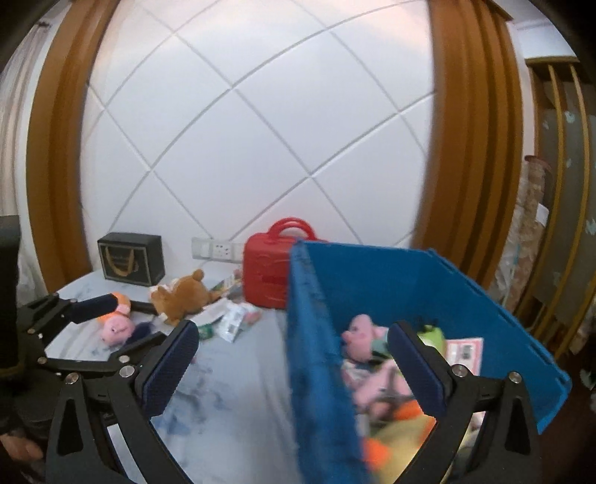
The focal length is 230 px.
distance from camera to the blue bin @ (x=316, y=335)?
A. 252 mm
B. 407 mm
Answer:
A
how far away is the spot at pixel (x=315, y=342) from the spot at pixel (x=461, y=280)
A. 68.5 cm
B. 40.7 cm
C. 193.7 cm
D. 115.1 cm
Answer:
B
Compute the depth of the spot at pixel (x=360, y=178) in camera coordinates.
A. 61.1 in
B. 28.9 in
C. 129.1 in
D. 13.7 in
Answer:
B
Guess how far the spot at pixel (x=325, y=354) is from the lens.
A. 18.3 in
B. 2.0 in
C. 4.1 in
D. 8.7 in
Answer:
D
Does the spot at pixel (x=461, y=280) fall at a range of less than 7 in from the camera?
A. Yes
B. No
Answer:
B
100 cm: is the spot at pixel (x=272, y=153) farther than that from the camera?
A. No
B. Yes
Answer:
A
